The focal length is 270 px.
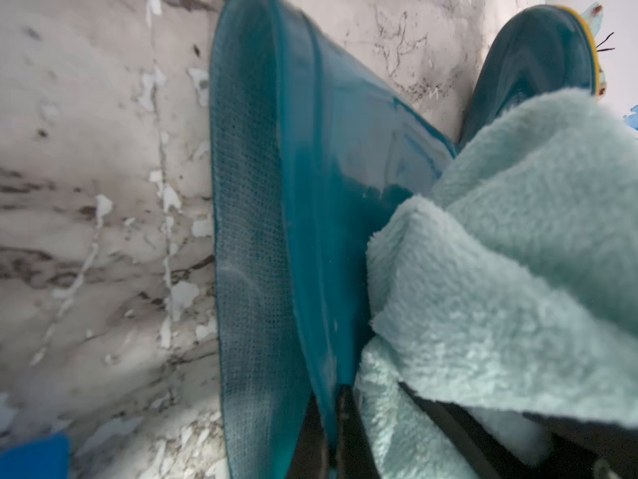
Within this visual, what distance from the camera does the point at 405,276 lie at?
79 millimetres

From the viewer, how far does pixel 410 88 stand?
6.95 inches

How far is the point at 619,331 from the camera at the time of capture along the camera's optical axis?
0.175 feet

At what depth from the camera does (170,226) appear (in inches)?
3.32

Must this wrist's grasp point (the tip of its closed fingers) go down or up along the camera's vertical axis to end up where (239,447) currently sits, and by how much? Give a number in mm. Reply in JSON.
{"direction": "down", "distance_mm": 24}

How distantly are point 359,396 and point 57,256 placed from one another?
0.098m

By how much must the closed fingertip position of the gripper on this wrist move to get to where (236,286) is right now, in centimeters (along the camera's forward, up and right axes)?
(0.3, 3.6, -3.2)

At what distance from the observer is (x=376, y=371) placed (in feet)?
0.298

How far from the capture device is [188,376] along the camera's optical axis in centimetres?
9.3

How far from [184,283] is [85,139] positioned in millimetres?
44

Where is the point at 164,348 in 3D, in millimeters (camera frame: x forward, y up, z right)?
(86, -33, -49)

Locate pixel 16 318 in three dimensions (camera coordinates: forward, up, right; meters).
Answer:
(0.063, -0.017, -0.070)

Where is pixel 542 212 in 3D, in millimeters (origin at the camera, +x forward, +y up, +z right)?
(65, 6, 55)

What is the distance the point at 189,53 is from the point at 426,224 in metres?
0.085

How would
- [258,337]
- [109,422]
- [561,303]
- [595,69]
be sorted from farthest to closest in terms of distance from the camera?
[595,69] → [258,337] → [109,422] → [561,303]

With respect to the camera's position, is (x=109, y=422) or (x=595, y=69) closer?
(x=109, y=422)

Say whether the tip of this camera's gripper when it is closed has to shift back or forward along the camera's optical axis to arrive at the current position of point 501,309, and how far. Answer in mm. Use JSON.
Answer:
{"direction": "back", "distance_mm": 33}

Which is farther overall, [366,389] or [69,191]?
[366,389]

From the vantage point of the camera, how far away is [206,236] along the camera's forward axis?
9.3 cm

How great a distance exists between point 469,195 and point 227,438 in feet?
0.388

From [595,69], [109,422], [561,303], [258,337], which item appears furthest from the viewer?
[595,69]

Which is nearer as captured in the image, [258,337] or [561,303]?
[561,303]

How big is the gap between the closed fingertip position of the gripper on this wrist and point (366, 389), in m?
0.015

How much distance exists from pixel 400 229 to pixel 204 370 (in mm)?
83

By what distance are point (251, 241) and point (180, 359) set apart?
43 millimetres

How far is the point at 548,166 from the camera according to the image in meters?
0.065

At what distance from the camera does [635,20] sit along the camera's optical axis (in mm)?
437
